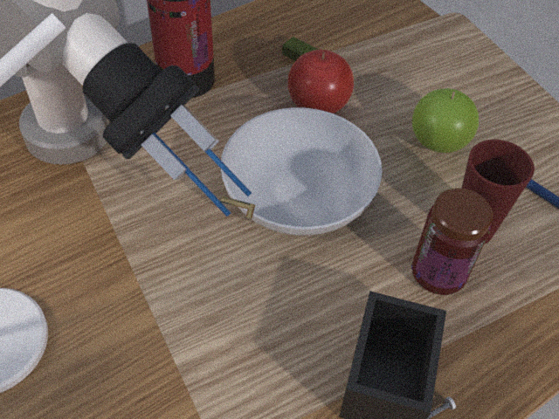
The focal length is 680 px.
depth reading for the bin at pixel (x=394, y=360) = 67.7 cm.
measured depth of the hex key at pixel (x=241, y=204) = 66.9 cm.
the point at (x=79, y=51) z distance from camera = 64.1 cm.
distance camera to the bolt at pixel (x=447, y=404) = 64.7 cm.
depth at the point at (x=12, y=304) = 69.1 cm.
